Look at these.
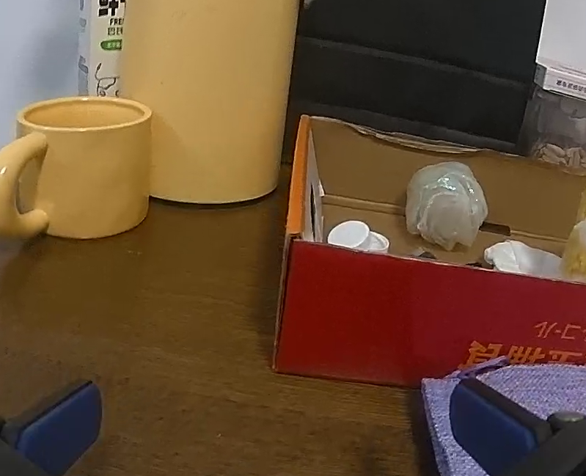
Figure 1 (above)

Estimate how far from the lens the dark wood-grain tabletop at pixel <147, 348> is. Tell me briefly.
The camera is 0.254 m from the dark wood-grain tabletop at pixel <147, 348>.

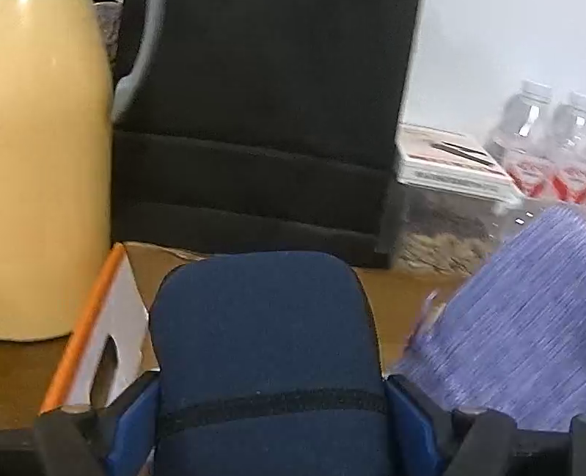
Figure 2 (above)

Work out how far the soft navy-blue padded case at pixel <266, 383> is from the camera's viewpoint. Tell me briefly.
Roughly 0.132 m from the viewpoint.

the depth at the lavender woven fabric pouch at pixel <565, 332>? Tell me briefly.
Depth: 0.169 m.

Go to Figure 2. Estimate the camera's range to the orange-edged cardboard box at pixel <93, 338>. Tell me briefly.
Approximately 0.290 m.

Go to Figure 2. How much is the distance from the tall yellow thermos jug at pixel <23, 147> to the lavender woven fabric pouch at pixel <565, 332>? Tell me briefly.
It's about 0.316 m.

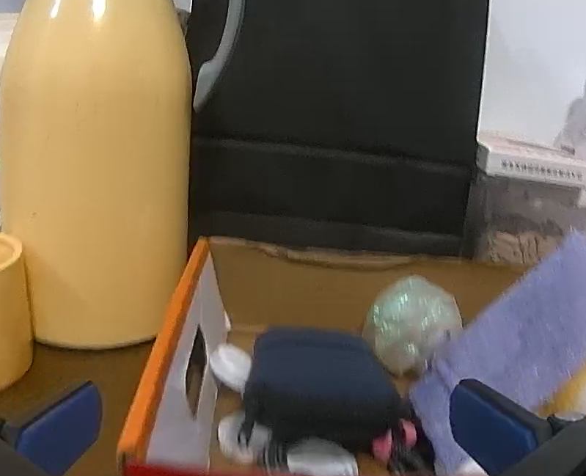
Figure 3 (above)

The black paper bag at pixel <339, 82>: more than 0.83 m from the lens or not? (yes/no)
No

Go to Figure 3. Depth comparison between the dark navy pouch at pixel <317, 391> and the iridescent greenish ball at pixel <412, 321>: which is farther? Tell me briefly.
The iridescent greenish ball, by depth.

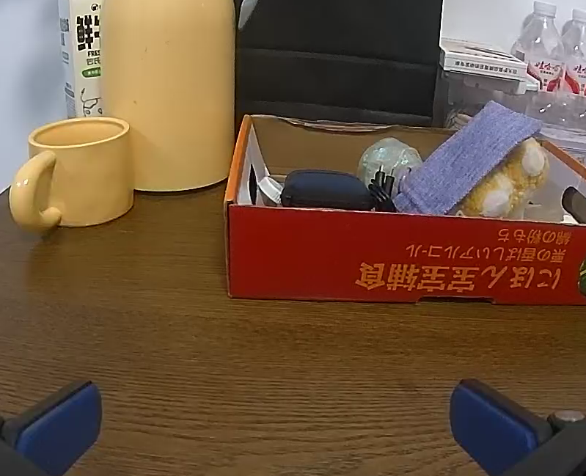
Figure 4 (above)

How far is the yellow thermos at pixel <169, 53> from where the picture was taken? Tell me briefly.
That's 0.472 m.

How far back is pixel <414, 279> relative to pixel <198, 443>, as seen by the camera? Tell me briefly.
Around 0.109 m, I think.

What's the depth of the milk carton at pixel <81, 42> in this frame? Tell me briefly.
About 0.543 m from the camera.

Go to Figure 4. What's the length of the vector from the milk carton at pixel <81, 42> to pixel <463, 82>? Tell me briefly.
Best guess: 0.429 m.

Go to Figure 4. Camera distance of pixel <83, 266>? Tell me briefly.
About 0.399 m from the camera.

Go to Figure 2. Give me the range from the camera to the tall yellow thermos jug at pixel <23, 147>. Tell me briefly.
Looks like 0.317 m.

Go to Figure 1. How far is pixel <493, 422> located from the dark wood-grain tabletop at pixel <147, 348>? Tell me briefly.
Approximately 0.182 m.

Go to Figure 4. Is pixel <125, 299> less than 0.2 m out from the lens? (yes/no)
No

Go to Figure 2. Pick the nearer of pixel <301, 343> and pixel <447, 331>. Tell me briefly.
Pixel <301, 343>, it seems.

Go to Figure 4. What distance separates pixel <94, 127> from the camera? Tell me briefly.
0.498 m from the camera.

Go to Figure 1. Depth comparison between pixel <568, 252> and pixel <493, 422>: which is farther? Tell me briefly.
Pixel <568, 252> sits farther back.

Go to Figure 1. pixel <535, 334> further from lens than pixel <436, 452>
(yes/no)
Yes

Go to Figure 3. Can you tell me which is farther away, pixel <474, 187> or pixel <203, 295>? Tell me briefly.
It would be pixel <474, 187>.

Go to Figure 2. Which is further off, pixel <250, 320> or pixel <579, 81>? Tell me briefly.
That's pixel <579, 81>.

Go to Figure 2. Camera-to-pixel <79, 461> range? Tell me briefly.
Maybe 0.079 m.

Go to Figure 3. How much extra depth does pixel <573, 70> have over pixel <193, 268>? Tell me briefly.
Around 0.220 m deeper.

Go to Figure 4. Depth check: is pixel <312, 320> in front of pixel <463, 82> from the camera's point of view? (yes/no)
Yes

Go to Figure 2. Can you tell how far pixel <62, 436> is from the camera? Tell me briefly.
0.087 m or so.

